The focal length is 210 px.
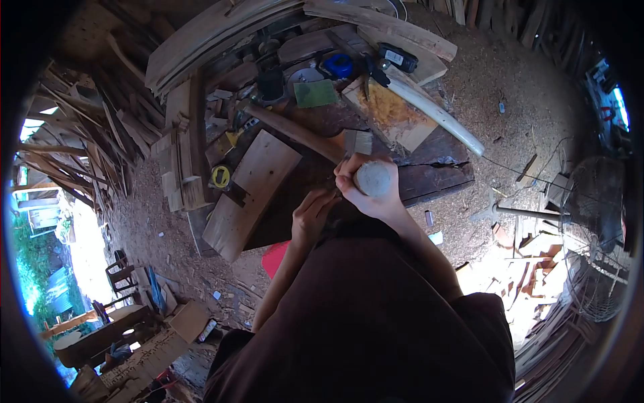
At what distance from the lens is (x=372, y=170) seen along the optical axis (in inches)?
8.23

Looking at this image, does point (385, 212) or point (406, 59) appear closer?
point (385, 212)

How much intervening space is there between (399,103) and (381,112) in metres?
0.052

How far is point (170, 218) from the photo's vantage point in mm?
1496

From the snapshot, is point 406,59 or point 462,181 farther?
point 462,181

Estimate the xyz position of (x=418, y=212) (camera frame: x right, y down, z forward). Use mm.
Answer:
(638, 55, 1301)

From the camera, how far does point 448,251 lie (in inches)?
50.00

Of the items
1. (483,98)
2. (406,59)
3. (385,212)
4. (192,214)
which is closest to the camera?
(385,212)

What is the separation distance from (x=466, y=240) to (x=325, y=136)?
4.593 feet

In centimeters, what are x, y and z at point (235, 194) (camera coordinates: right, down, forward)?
(-21.6, -2.4, 46.1)

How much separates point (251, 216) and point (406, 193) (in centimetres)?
36.4

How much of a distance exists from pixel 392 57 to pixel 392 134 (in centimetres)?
20.4

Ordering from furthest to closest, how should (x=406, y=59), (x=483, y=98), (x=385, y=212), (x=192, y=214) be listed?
1. (x=483, y=98)
2. (x=192, y=214)
3. (x=406, y=59)
4. (x=385, y=212)

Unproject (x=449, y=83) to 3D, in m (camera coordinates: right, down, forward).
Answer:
(0.951, -0.923, 1.153)

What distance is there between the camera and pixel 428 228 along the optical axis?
4.228ft

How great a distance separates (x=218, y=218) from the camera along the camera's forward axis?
1.546 feet

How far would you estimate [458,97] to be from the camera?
1.179 metres

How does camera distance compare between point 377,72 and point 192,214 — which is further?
point 192,214

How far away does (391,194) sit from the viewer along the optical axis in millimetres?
245

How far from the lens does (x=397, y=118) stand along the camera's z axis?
0.407m

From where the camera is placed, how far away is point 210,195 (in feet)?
1.623

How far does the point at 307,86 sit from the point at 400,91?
0.220 m

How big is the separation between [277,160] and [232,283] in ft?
4.673
